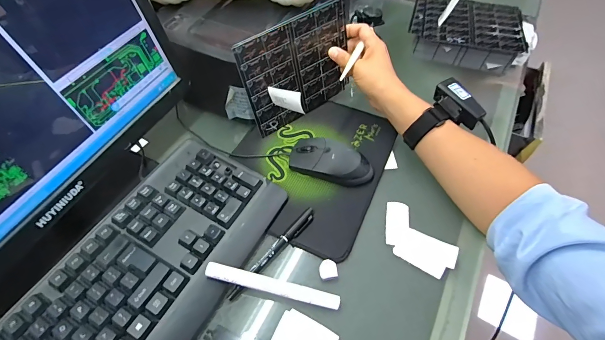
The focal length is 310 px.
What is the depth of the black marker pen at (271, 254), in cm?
36.3
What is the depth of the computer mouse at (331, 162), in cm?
42.3
